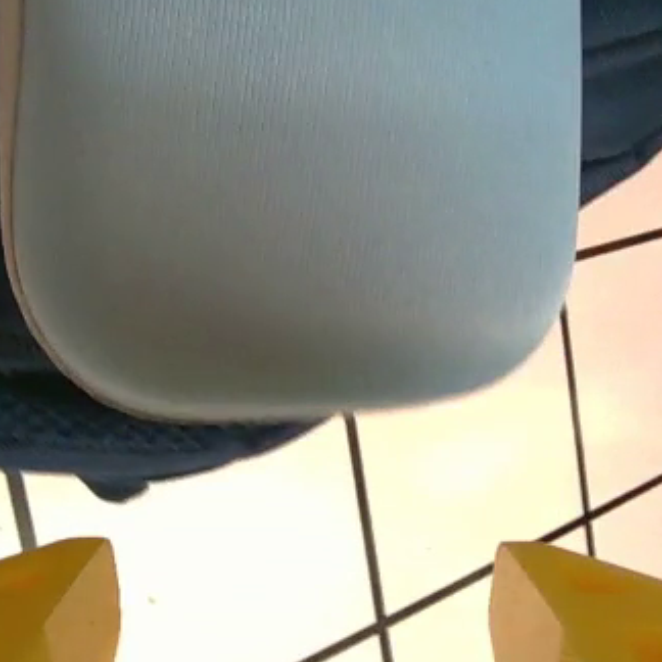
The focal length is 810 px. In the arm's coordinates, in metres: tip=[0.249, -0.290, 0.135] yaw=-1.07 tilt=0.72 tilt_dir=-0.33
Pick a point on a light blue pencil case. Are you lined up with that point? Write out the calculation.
Light blue pencil case: pixel (289, 95)
Going straight down, the gripper lands at: (74, 446)
Offset right in the image ≈ -0.005 m, ignoring height (the point only appears right of the landing spot because of the viewpoint)
Offset up in the image ≈ 0.055 m
Image right, in the arm's axes = (cos(yaw), sin(yaw)) = (cos(-1.07), sin(-1.07)) = (0.480, -0.877)
Image up, in the arm's axes = (-sin(yaw), cos(yaw)) = (0.877, 0.480)
Move = offset right × image right + offset up × image up = -0.005 × (0.480, -0.877) + 0.055 × (0.877, 0.480) = (0.046, 0.031) m
Goal = tip + move = (0.249, -0.290) + (0.046, 0.031) = (0.295, -0.259) m
Distance to move = √(0.046² + 0.031²) = 0.055 m
Lined up (within 0.02 m)? 0.055 ≥ 0.02, so no
